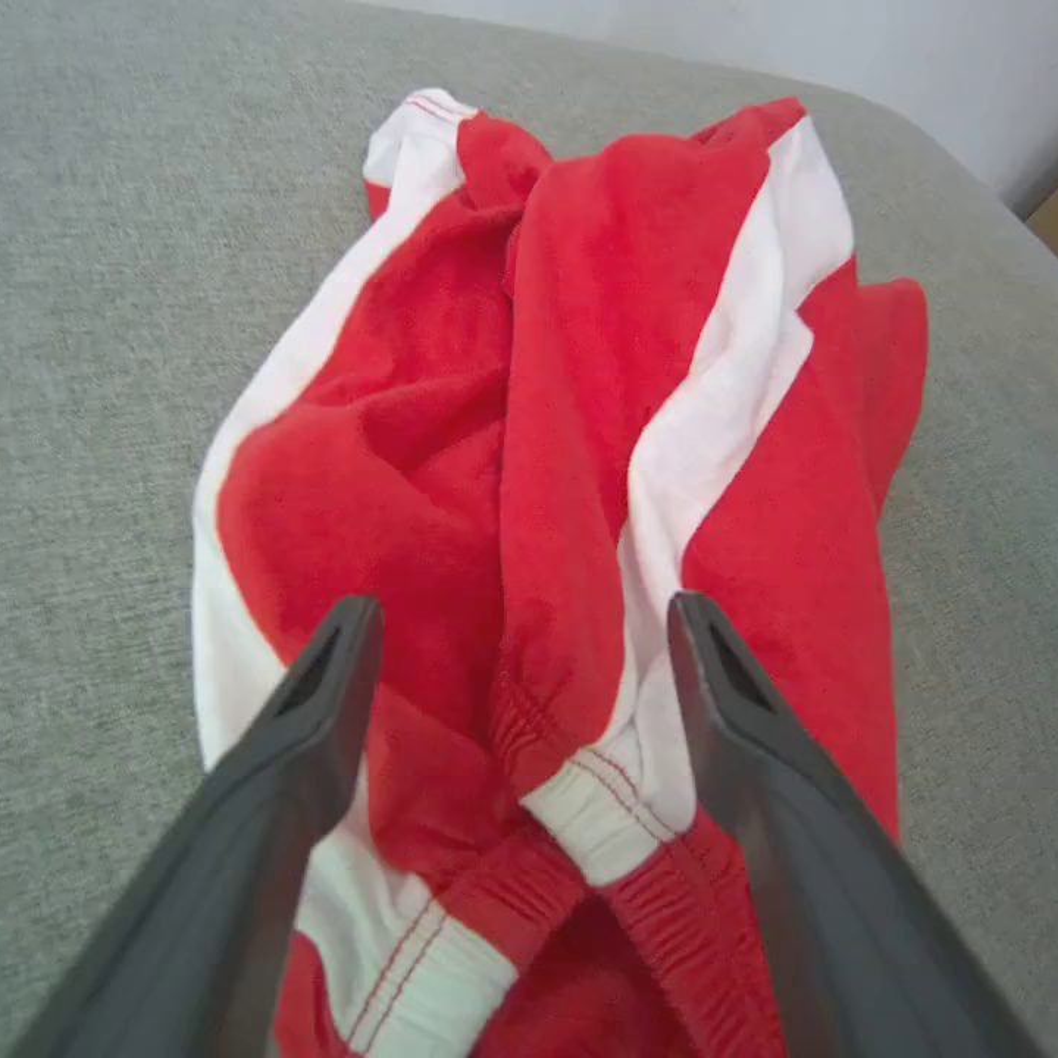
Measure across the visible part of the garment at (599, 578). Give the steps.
Physical size ≈ 14.5 cm
Edges: (194, 567), (883, 587)
Apparent size = sqrt((883 - 194)^2 + (587 - 567)^2) = 689 px
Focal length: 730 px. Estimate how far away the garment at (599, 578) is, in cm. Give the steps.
Depth = focal length * physical size / apparent size = 730 * 14.5 / 689 = 15.4 cm
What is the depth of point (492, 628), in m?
0.145
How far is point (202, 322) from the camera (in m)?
0.179
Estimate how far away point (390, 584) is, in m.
0.140
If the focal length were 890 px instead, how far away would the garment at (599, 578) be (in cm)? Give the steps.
Depth = focal length * physical size / apparent size = 890 * 14.5 / 689 = 18.7 cm
